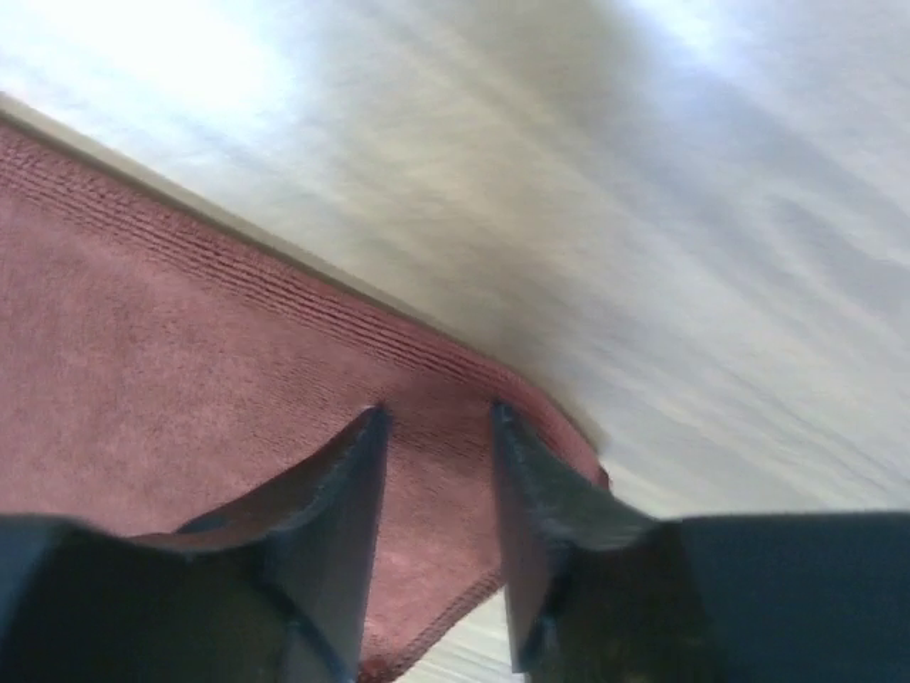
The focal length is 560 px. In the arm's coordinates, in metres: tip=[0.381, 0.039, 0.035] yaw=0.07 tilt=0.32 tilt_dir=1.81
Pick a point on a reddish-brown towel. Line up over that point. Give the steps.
Reddish-brown towel: pixel (175, 363)
Going straight down, the gripper lands at: (440, 404)
Gap right in the picture ≈ -0.072 m
Gap up in the picture ≈ 0.011 m
Picture right, in the arm's axes = (cos(yaw), sin(yaw)) = (cos(0.07), sin(0.07)) = (0.998, 0.070)
Picture up, in the arm's axes = (-sin(yaw), cos(yaw)) = (-0.070, 0.998)
Move = gap right × picture right + gap up × picture up = -0.072 × (0.998, 0.070) + 0.011 × (-0.070, 0.998) = (-0.073, 0.006) m
Target = tip + move = (0.381, 0.039) + (-0.073, 0.006) = (0.308, 0.045) m
Distance to move = √((-0.073)² + 0.006²) = 0.073 m
Already lined up (within 0.02 m)? 0.073 ≥ 0.02, so no
